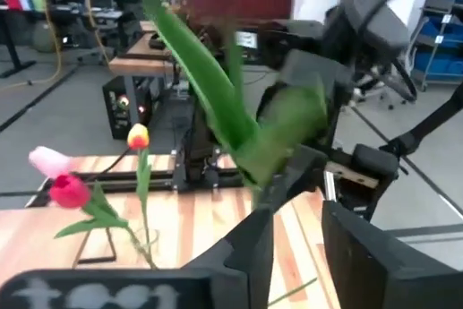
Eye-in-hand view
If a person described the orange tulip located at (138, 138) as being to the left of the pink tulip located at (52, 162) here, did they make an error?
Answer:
Yes.
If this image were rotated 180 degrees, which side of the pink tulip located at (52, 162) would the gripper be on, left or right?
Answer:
Left.
